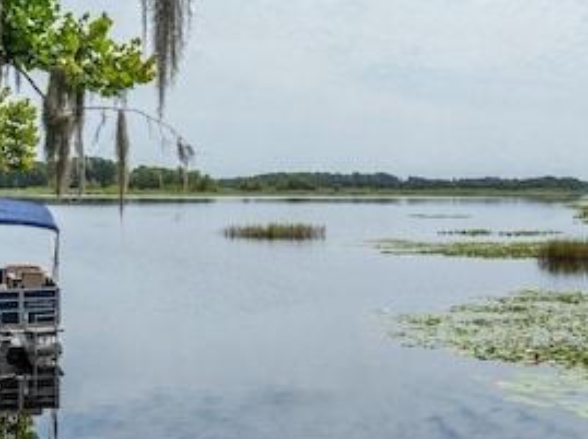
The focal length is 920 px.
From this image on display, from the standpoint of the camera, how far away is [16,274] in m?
17.2

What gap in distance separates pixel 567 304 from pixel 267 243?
28.5 metres

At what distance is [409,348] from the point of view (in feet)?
64.2

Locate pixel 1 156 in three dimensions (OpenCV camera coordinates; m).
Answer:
(-5.85, -1.27, 18.06)

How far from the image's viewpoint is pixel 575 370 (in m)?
16.7

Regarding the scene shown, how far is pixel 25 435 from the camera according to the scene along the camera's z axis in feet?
41.9

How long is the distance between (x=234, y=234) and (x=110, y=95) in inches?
1807

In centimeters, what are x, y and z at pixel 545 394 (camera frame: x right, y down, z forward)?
(401, 279, 1498)

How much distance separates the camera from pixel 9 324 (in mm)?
15476

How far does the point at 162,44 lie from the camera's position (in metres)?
5.37

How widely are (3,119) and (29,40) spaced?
27.2 feet

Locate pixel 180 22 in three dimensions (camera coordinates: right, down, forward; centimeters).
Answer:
(-67, -116, 534)

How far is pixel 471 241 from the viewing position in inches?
1984

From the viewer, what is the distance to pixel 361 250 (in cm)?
4643

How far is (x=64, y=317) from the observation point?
80.0 ft

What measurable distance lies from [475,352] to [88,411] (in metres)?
8.10
